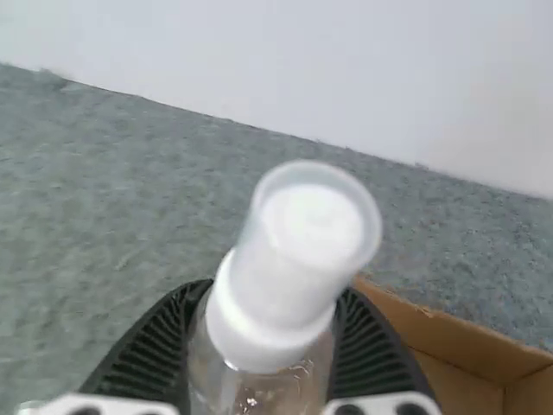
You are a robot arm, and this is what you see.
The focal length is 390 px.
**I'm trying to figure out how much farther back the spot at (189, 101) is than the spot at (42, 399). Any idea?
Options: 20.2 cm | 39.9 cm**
20.2 cm

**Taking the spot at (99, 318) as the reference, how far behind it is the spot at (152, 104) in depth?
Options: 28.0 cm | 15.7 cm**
15.7 cm

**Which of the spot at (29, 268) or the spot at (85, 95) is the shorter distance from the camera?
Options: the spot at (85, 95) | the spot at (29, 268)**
the spot at (29, 268)

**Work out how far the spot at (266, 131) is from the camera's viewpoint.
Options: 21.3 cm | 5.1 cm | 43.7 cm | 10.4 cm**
43.7 cm

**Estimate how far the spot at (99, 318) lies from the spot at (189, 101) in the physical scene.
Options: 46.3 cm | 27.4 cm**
27.4 cm

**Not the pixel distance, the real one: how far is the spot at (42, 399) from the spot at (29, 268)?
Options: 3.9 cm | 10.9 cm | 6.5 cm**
10.9 cm

